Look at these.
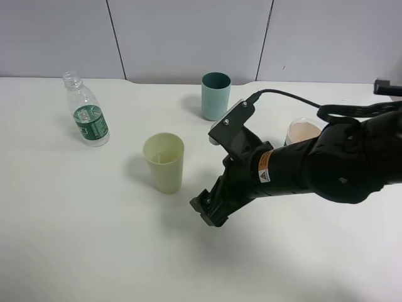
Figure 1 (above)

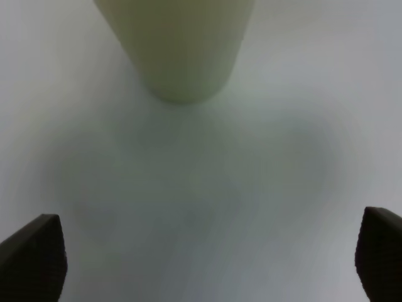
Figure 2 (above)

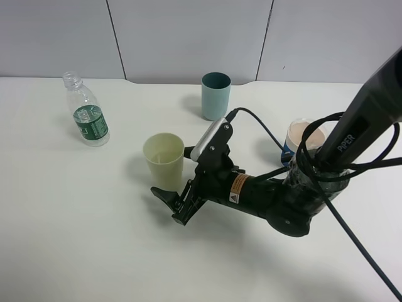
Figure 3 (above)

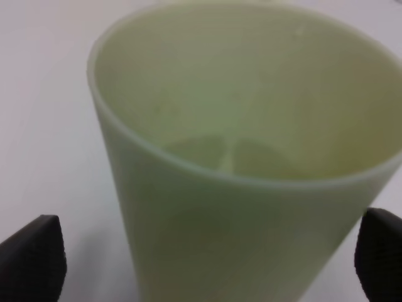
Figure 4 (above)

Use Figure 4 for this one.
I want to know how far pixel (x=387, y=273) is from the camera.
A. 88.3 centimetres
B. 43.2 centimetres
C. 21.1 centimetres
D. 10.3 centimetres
D. 10.3 centimetres
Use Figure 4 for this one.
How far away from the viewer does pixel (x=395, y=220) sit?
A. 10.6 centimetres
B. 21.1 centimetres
A. 10.6 centimetres
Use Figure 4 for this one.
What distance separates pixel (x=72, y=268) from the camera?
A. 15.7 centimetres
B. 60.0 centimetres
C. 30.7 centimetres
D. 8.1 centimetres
A. 15.7 centimetres
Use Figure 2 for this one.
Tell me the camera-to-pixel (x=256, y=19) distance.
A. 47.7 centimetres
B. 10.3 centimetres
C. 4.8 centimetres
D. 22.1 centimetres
D. 22.1 centimetres
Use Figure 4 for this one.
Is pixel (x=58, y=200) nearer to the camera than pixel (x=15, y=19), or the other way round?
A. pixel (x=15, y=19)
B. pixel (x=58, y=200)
B. pixel (x=58, y=200)
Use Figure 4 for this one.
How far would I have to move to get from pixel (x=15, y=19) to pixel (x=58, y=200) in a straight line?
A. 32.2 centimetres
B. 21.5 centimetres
B. 21.5 centimetres
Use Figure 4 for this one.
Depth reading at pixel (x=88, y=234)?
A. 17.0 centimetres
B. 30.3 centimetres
A. 17.0 centimetres
